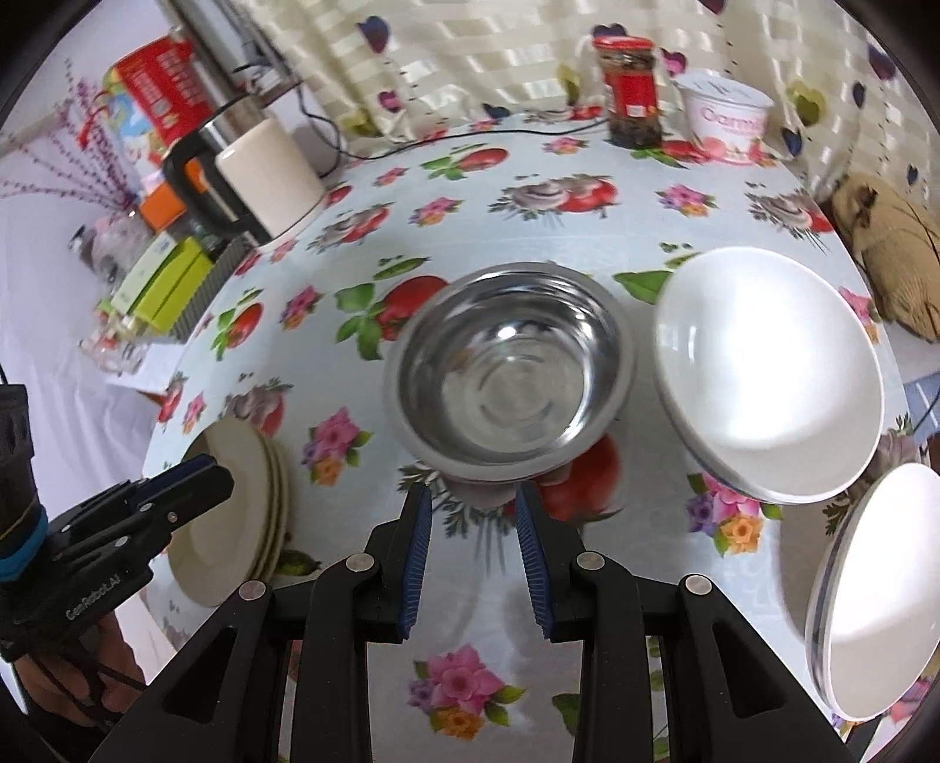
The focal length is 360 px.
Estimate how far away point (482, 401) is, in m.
0.21
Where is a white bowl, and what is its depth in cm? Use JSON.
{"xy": [768, 377], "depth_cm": 11.9}
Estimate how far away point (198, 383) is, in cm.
35.4
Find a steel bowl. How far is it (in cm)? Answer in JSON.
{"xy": [510, 372], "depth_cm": 21.4}
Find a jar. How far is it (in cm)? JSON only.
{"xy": [641, 115], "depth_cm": 25.7}
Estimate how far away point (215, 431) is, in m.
0.24
